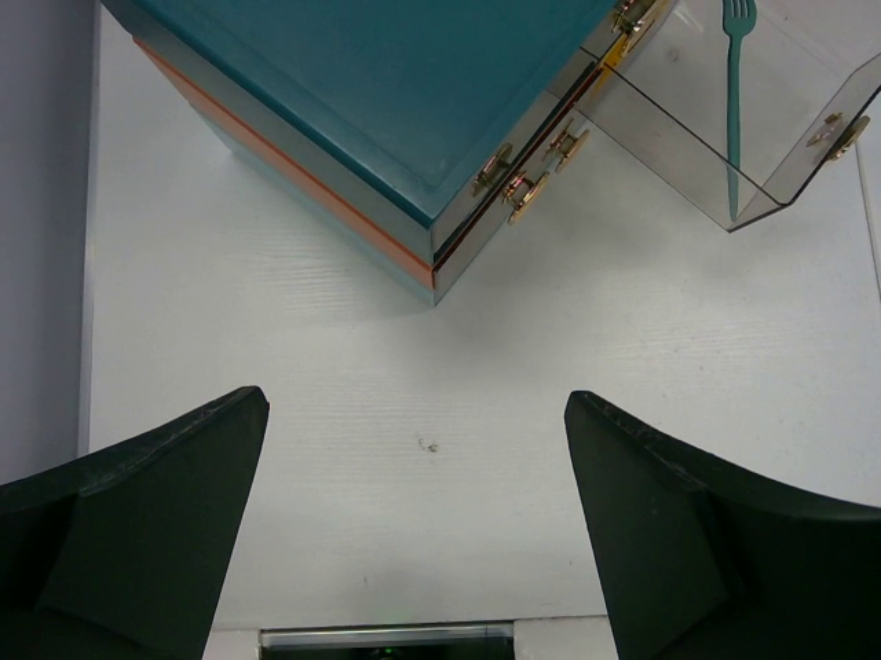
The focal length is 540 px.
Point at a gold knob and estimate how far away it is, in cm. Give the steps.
Position in the image: (497, 164)
Edges: (472, 193), (512, 147)
Span in pixels = √((512 - 472)² + (193 - 147)²) = 61 px
Actual span ≈ 2.8 cm
Distance from the camera = focal length · actual span / span in pixels = 540 · 2.8 / 61 = 24.8 cm
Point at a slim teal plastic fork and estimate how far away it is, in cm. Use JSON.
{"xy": [735, 28], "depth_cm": 39.5}
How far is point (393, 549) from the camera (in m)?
0.43
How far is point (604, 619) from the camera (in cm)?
42.2
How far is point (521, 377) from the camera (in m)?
0.44
